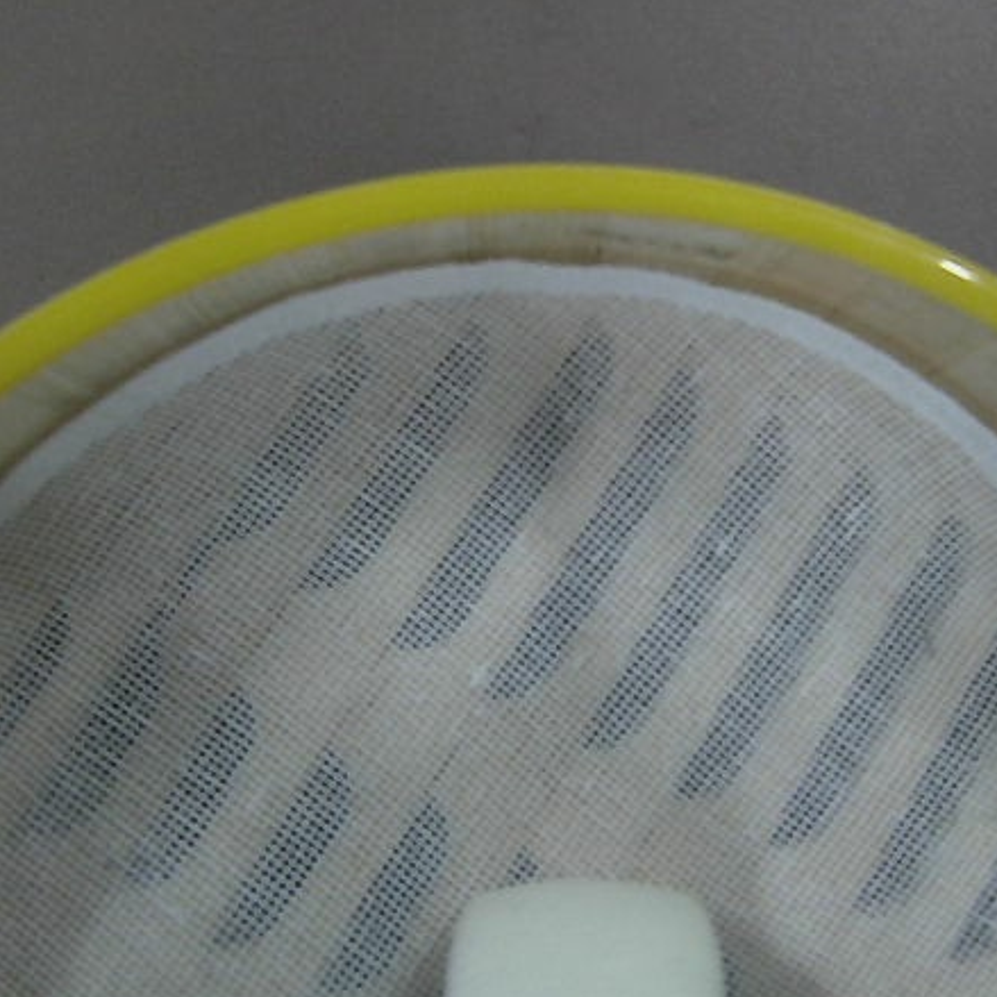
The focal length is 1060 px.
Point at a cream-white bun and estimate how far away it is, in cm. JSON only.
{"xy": [584, 968], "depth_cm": 12.6}
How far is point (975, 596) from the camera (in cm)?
16.6
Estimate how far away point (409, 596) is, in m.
0.16
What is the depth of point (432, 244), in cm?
14.4
